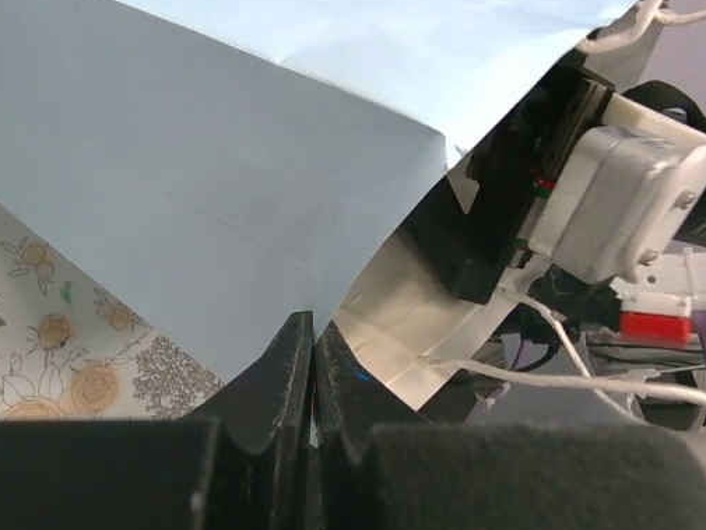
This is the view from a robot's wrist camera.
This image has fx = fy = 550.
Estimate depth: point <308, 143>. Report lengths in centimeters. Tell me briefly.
Looking through the camera, point <308, 143> is about 12.8 cm away.

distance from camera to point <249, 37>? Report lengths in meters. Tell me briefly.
The range from the camera to point <249, 37> is 0.135 m.

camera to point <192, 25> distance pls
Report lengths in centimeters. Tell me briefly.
Point <192, 25> has a depth from the camera of 13.8 cm.

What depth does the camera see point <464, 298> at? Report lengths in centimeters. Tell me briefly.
In this image, the depth of point <464, 298> is roughly 24.3 cm.

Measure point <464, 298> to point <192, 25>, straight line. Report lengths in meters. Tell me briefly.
The distance of point <464, 298> from point <192, 25> is about 0.158 m.

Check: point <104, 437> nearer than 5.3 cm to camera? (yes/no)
Yes

